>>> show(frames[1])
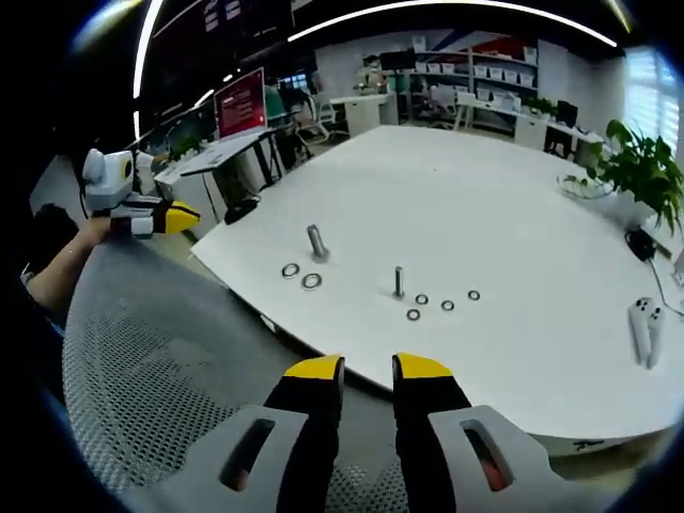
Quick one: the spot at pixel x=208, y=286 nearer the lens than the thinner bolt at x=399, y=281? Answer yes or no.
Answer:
no
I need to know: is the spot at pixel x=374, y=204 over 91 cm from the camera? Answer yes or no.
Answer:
no
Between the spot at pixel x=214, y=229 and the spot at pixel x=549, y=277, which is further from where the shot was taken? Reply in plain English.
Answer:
Seen from the camera, of the spot at pixel x=549, y=277 and the spot at pixel x=214, y=229 the further one is the spot at pixel x=214, y=229.
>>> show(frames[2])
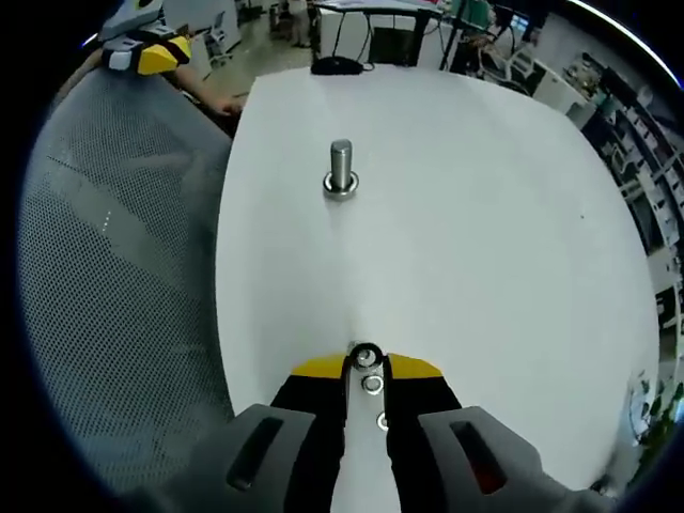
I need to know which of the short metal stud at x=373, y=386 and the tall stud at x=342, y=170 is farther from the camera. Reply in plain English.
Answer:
Of the short metal stud at x=373, y=386 and the tall stud at x=342, y=170, the camera is farther from the tall stud.
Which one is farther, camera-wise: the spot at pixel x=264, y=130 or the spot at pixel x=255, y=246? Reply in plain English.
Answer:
Of the spot at pixel x=264, y=130 and the spot at pixel x=255, y=246, the more distant from the viewpoint is the spot at pixel x=264, y=130.
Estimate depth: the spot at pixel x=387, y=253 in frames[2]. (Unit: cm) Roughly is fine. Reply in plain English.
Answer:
The camera sees the spot at pixel x=387, y=253 in frames[2] at a depth of 22 cm.
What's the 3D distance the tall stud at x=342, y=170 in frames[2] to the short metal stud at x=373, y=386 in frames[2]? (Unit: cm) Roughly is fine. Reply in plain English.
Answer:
The actual distance between the tall stud at x=342, y=170 in frames[2] and the short metal stud at x=373, y=386 in frames[2] is close to 20 cm.
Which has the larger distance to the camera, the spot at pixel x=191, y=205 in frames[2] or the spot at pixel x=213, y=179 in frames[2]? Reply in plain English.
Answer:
Depth comparison of the spot at pixel x=191, y=205 in frames[2] and the spot at pixel x=213, y=179 in frames[2]: the farther is the spot at pixel x=213, y=179 in frames[2].
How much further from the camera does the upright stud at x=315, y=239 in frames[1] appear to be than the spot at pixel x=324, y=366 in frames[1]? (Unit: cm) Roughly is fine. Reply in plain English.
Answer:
The front-to-back separation from the spot at pixel x=324, y=366 in frames[1] back to the upright stud at x=315, y=239 in frames[1] is 29 cm.
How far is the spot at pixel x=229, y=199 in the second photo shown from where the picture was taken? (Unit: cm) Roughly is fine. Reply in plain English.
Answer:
The spot at pixel x=229, y=199 in the second photo shown is at a depth of 24 cm.
